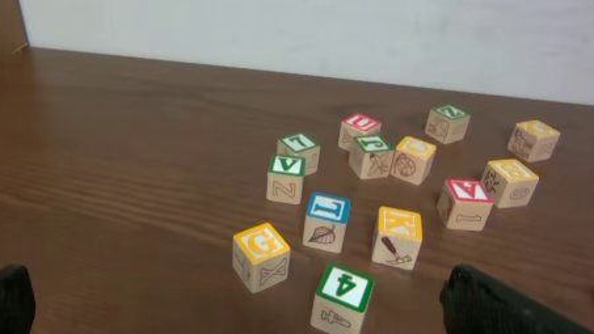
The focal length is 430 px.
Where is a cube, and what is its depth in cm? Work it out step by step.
Pixel: (344, 291)
Edges: (331, 333), (352, 269)
Size in pixels = √((352 − 331)² + (333 − 269)²) = 67 px
Physical size ≈ 4.1 cm
Depth = focal length × physical size / size in pixels = 430 × 4.1 / 67 = 26.3 cm
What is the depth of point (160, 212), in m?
0.363
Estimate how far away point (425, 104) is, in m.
0.543
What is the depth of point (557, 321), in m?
0.067
